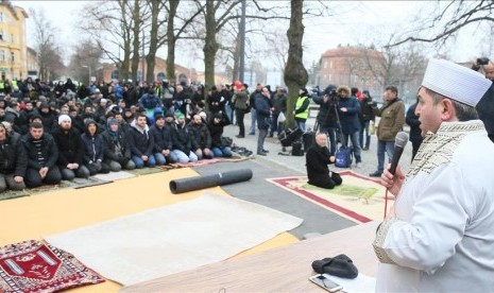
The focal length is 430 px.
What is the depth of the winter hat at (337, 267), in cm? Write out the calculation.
Edges: (311, 263), (358, 271)
Actual span ≈ 36.9 cm
Span in the image = √((358 − 311)² + (271 − 263)²) = 48 px
Distance from the camera = focal length × actual span ÷ span in the image = 430 × 36.9 ÷ 48 = 330.6 cm
